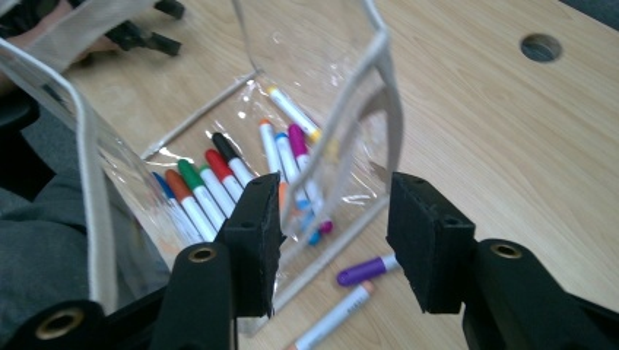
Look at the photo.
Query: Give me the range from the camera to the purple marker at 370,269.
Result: From the lens, the purple marker at 370,269 is about 30 cm away.
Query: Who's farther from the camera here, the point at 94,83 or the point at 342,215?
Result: In terms of distance to the camera, between the point at 94,83 and the point at 342,215 the larger belongs to the point at 94,83.
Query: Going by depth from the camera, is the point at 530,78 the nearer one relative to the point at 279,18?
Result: yep
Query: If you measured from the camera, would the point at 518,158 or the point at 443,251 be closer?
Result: Between the point at 518,158 and the point at 443,251, the one more in the foreground is the point at 443,251.
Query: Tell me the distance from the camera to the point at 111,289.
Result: The distance from the camera to the point at 111,289 comes out to 13 cm.
